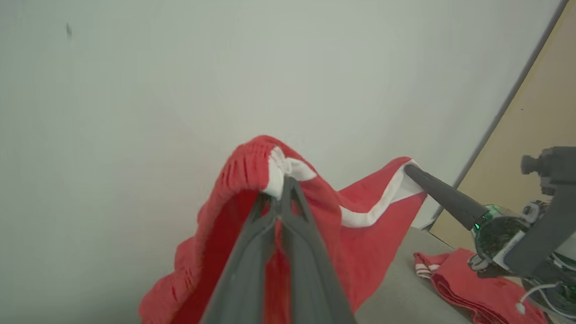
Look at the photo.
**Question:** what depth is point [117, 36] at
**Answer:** 20.9 centimetres.

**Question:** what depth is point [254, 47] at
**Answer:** 29.5 centimetres.

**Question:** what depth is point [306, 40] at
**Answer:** 33.5 centimetres.

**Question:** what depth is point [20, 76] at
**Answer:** 17.6 centimetres.

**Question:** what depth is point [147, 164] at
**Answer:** 26.4 centimetres.

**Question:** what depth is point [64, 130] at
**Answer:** 20.7 centimetres.

